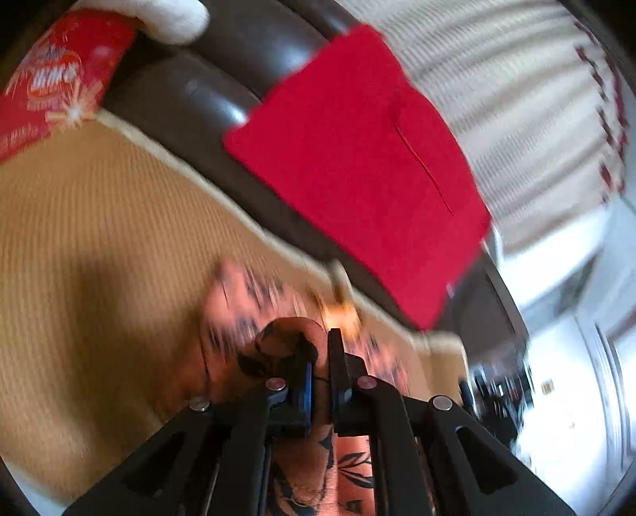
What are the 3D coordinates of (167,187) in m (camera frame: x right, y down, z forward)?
(-0.207, -0.116, 0.278)

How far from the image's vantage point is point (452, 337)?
0.815 metres

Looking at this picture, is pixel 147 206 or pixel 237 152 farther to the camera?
pixel 237 152

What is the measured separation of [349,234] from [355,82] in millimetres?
346

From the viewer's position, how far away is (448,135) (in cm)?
53.4

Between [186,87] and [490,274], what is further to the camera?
[490,274]

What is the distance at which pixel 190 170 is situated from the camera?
14.06 inches

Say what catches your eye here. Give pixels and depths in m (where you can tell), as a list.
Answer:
- red cushion [358,159]: 0.475 m
- red printed bag [52,87]
- woven tan seat mat [99,246]
- beige curtain [517,99]

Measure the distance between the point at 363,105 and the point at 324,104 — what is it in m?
0.090

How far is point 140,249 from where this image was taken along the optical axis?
0.199m

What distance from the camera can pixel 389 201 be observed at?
542 millimetres

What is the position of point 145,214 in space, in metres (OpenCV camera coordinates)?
(-0.199, -0.066, 0.227)

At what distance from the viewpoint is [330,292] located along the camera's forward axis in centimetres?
46.8

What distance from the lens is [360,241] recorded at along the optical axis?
55.7cm

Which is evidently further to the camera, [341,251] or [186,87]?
[341,251]

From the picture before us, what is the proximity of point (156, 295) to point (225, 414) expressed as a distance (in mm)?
181

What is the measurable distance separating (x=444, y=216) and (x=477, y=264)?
1.935 ft

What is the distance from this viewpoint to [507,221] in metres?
0.964
